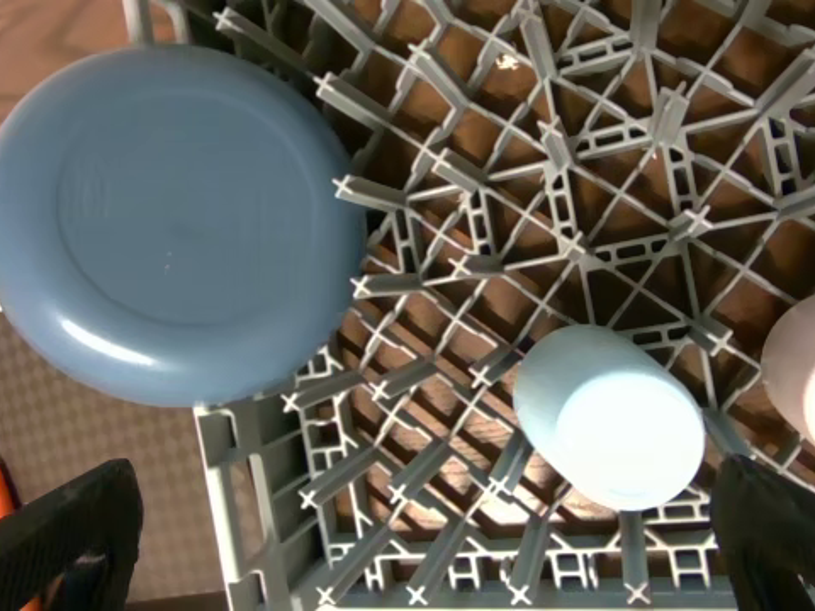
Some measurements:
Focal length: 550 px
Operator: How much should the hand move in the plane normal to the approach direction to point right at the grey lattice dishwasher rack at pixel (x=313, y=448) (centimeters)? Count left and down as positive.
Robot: (8.3, 17.8)
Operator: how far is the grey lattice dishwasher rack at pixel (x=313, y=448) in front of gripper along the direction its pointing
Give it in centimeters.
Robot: 23.1
